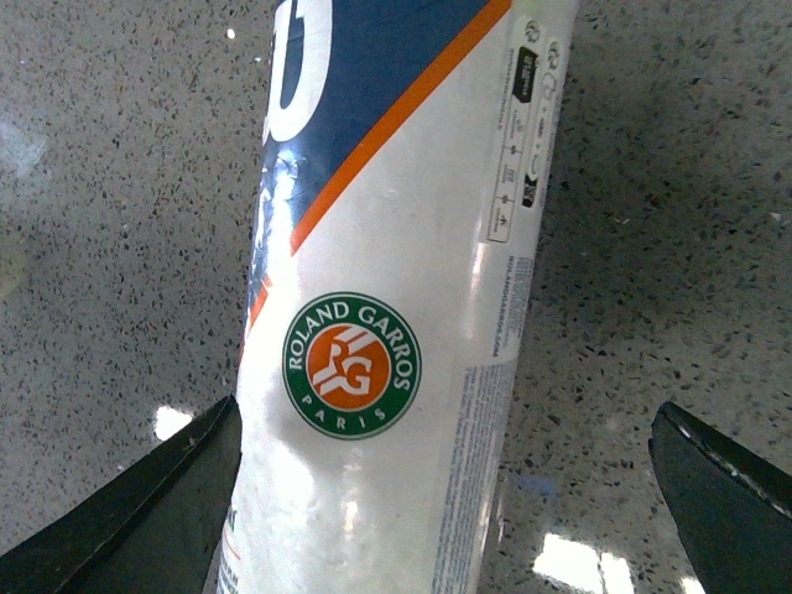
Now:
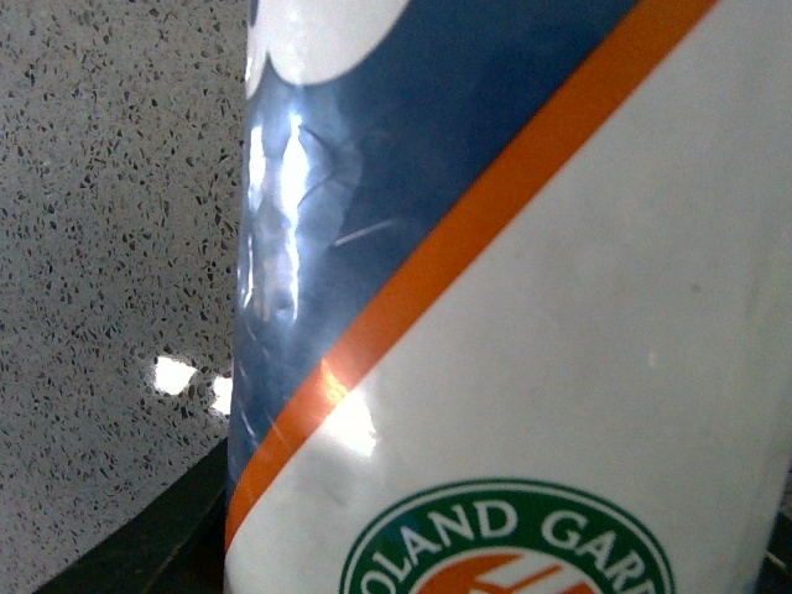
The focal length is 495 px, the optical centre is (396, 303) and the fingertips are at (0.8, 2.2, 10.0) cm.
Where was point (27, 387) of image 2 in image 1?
[97, 373]
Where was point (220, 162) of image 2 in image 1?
[253, 196]
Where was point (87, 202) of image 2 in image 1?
[153, 228]
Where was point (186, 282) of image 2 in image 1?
[226, 282]
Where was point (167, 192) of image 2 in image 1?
[214, 218]
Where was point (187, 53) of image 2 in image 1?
[231, 124]
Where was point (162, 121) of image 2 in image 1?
[212, 170]
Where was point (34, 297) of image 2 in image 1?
[107, 302]
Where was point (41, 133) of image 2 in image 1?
[121, 181]
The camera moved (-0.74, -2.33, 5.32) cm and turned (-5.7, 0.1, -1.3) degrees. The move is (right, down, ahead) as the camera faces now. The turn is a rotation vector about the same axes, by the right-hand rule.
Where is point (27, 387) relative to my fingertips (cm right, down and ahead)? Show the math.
In image 1: (97, 373)
Lens distortion: small
Without the rotation = (97, 373) rotated by (5.7, -0.1, 1.3) degrees = (97, 317)
Shift in x = 97 − 27 = 70 px
Pixels from centre = 97 − 396 = -299 px
Depth = (focal length × move right − pixels from centre × move ahead) ÷ shift = (495 × (-0.74) − (-299) × 5.32) ÷ 70 = (-366.3 − (-1590.68)) ÷ 70 = 1224.38 ÷ 70 = 17.5 cm
Right of the camera = (x − centre x) × depth ÷ focal length = (27 − 396) × 17.5 ÷ 495 = -13.0 cm
Down from the camera = (y − centre y) × depth ÷ focal length = (387 − 303) × 17.5 ÷ 495 = 3.0 cm
Offset = (right, down, depth) − fingertips = (-13.0, 3.0, 17.5) − (0.8, 2.2, 10.0) = (-13.8, 0.8, 7.5) cm
Between the fingers? no
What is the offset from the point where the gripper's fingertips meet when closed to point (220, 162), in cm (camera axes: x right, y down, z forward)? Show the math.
In image 1: (253, 196)
Lens distortion: small
Without the rotation = (253, 196) rotated by (5.7, -0.1, 1.3) degrees = (251, 140)
Shift in x = 251 − 220 = 31 px
Pixels from centre = 251 − 396 = -145 px
Depth = (focal length × move right − pixels from centre × move ahead) ÷ shift = (495 × (-0.74) − (-145) × 5.32) ÷ 31 = (-366.3 − (-771.4)) ÷ 31 = 405.1 ÷ 31 = 13.1 cm
Right of the camera = (x − centre x) × depth ÷ focal length = (220 − 396) × 13.1 ÷ 495 = -4.7 cm
Down from the camera = (y − centre y) × depth ÷ focal length = (162 − 303) × 13.1 ÷ 495 = -3.7 cm
Offset = (right, down, depth) − fingertips = (-4.7, -3.7, 13.1) − (0.8, 2.2, 10.0) = (-5.5, -5.9, 3.1) cm
Between the fingers? no
